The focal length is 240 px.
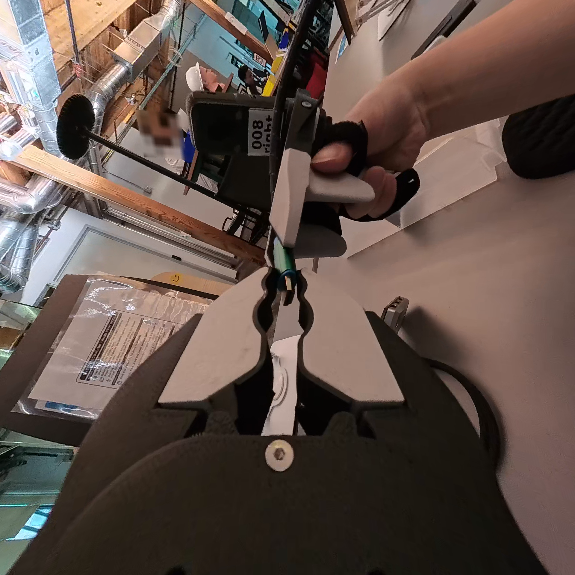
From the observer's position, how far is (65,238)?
11.041ft

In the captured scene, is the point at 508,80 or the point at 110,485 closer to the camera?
the point at 110,485

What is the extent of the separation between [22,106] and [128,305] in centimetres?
301.1

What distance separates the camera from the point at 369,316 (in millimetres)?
94

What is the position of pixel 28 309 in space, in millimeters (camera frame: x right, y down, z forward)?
(-3046, 263, 2841)

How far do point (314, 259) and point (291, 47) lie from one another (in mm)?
495

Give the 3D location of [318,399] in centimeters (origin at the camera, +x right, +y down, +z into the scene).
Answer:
(0.9, 3.3, 7.1)

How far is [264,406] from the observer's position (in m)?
0.535

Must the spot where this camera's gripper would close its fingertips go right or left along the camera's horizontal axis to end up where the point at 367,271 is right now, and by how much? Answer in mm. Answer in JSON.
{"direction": "right", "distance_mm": 148}

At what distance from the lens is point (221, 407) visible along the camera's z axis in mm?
63

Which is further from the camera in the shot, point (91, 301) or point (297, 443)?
point (91, 301)

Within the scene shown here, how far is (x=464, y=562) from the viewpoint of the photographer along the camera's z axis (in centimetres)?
3.8

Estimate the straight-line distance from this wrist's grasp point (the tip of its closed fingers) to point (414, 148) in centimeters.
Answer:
15.1

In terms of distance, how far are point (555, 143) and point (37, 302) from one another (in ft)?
14.499

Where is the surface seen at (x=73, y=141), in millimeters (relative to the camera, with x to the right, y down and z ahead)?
(-1407, -963, 1589)

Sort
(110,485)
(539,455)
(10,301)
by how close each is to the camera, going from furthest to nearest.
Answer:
1. (10,301)
2. (539,455)
3. (110,485)

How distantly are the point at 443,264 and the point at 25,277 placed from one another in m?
3.930

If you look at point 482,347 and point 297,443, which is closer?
point 297,443

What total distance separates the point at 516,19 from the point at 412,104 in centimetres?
7.3

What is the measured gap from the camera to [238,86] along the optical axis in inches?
182.11

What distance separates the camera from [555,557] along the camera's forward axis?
0.169 m

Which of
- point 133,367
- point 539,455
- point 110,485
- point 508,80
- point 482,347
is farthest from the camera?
point 133,367

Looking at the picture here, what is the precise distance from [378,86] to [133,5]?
6979 millimetres

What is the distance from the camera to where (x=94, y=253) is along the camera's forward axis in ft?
11.688

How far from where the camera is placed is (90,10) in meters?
3.286

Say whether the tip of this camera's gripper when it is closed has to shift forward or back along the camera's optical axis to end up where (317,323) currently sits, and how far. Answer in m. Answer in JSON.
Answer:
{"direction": "back", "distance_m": 0.054}

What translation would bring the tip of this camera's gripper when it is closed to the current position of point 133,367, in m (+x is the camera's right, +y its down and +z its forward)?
(-0.265, 0.147, 0.272)
